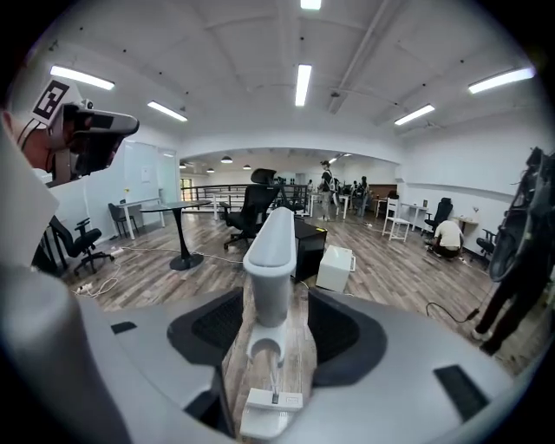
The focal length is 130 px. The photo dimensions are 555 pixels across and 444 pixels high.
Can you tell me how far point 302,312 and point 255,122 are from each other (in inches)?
179.41

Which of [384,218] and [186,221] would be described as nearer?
[186,221]

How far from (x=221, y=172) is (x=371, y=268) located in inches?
220.13

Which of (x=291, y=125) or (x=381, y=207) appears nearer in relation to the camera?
(x=291, y=125)

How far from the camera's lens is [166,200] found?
3736 mm

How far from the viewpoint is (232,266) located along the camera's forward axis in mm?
1386

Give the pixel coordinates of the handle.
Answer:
[269,261]

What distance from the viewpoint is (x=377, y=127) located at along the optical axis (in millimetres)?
2971

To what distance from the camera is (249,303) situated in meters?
0.920

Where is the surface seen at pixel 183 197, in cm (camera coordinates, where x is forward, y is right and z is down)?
(424.7, -345.0, -106.5)

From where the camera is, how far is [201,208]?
4.378 meters

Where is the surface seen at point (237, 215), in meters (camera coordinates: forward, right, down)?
(1.814, -0.550, -0.146)

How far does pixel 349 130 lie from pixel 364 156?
95.5cm

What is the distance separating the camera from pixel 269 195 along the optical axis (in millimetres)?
1510

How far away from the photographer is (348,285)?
1095 millimetres

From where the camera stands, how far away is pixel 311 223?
325.7 centimetres

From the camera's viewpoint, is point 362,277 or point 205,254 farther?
point 205,254

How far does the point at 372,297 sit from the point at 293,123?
14.268 ft
